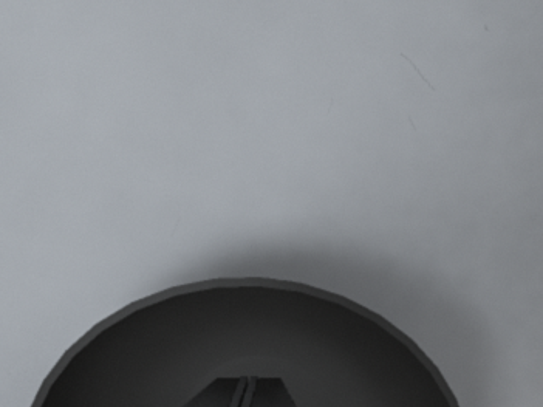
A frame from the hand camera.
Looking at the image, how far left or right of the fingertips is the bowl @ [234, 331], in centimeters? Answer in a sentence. The TCP must translate sideways to align with the bowl @ [234, 331], by 1.7 cm to the left.
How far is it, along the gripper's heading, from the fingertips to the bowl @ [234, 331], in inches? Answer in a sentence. The remaining forward travel before the fingers are even with the bowl @ [234, 331] is 2.7 in.
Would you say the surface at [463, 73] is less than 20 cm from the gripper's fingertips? Yes
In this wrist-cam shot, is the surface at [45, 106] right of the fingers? No
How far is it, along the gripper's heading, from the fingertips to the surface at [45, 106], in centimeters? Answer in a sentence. The approach depth from the fingertips to the surface at [45, 106] is about 6.6 cm.
